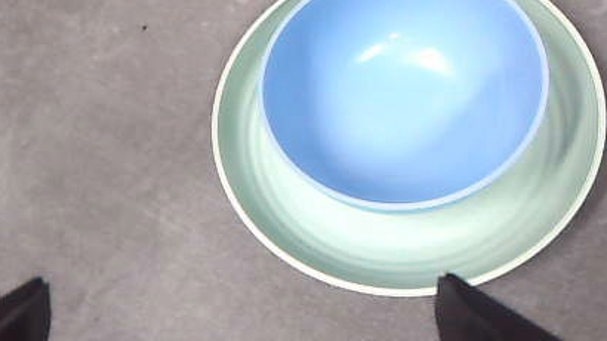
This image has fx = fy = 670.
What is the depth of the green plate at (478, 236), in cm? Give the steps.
Physical size ≈ 20.0 cm
Edge pixels: (212, 124), (604, 124)
Apparent size = 604 − 212 = 392 px
Distance = focal length × physical size ÷ apparent size = 670 × 20.0 ÷ 392 = 34.2 cm
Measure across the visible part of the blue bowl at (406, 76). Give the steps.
Physical size ≈ 13.5 cm
Edge pixels: (261, 86), (547, 86)
Apparent size = 547 − 261 = 286 px
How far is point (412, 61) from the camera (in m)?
0.390
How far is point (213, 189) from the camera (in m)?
0.388
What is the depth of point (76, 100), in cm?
43.7
